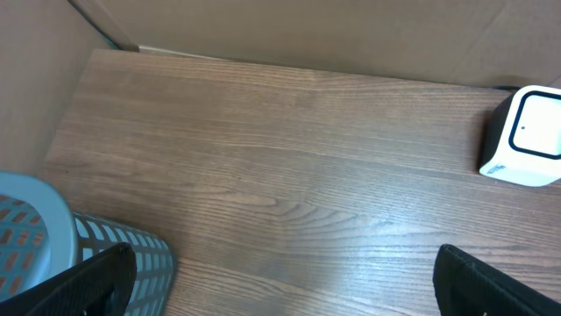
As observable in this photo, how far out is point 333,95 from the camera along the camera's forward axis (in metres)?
0.526

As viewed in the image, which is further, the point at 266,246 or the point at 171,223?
the point at 171,223

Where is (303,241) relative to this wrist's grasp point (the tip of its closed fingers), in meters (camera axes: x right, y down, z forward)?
(0.036, 0.097, 0.357)

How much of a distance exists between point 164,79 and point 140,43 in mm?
144

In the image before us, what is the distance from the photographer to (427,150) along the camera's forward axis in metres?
0.472

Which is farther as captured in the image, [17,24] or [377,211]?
[17,24]

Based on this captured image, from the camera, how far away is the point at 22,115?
543 mm

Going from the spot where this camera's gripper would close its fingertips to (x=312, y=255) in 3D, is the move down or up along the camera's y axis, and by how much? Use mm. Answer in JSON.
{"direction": "down", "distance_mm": 117}

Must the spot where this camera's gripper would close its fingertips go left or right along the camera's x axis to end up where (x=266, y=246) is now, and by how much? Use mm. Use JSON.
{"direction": "left", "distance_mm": 24}

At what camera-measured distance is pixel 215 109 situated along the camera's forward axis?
54.8 centimetres

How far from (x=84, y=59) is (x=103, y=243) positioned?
554 millimetres

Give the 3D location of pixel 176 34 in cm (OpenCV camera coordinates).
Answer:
(-21.5, -25.5, 58.0)

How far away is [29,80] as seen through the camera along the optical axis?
1.782 feet

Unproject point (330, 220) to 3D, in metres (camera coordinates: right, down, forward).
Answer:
(0.079, 0.098, 0.457)

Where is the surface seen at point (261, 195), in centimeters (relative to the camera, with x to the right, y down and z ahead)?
(-3.4, 6.1, 48.4)

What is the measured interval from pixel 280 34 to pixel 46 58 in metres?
0.474

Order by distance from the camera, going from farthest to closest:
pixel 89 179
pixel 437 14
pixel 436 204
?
pixel 89 179
pixel 436 204
pixel 437 14

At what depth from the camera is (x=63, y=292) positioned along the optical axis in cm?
6.4

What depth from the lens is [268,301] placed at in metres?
0.432

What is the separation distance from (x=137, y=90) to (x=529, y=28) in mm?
661

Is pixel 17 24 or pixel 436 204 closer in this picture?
pixel 436 204

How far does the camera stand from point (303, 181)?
1.584 feet

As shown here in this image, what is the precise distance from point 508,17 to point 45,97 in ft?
2.655

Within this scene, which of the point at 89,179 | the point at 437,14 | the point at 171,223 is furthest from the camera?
the point at 89,179

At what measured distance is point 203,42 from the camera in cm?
57.8

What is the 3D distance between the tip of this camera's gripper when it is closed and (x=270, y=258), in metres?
0.377

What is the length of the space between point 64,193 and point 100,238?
359 millimetres
